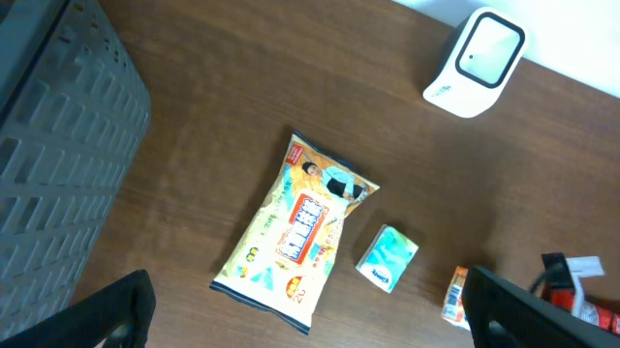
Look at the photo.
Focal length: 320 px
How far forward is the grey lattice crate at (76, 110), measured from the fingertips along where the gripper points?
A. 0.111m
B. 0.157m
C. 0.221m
B
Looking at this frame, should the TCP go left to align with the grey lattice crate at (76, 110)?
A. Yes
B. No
A
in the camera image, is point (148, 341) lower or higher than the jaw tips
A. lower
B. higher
A
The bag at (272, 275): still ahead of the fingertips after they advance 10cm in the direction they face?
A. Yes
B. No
A
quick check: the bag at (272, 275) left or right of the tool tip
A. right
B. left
B
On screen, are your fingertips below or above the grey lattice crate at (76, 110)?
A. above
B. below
B
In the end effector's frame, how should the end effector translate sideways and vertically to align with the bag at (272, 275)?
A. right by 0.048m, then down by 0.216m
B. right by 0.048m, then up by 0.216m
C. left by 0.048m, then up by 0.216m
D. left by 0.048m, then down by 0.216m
D
